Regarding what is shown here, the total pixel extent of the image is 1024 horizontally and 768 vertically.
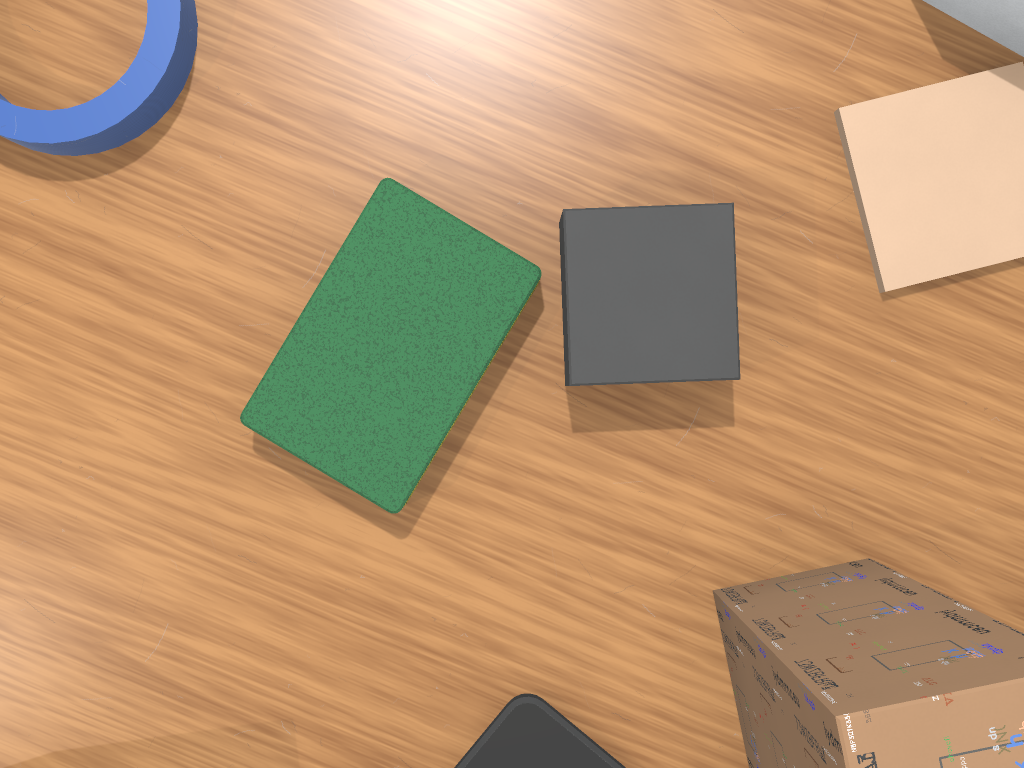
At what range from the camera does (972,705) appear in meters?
0.284

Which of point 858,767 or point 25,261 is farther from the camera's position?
point 25,261

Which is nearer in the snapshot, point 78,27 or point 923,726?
point 923,726

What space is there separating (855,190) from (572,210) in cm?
12.0

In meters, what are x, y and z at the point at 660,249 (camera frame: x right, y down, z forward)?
(0.054, -0.049, 0.422)

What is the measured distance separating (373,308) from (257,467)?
0.271 ft

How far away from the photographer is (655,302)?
42.2 centimetres

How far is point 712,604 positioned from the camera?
459mm

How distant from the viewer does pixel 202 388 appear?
0.459 meters

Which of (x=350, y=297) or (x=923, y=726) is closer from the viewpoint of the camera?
(x=923, y=726)

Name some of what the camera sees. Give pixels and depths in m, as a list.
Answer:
- tile [939, 175]: 0.452 m

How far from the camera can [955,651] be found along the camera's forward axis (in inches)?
12.45

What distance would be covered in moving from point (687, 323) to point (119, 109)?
227 mm

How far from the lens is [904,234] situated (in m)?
0.452

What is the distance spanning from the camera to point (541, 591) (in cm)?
45.9

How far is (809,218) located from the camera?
18.08 inches

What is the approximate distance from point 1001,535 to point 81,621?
1.204 ft

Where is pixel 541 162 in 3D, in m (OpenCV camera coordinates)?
(0.012, -0.088, 0.459)
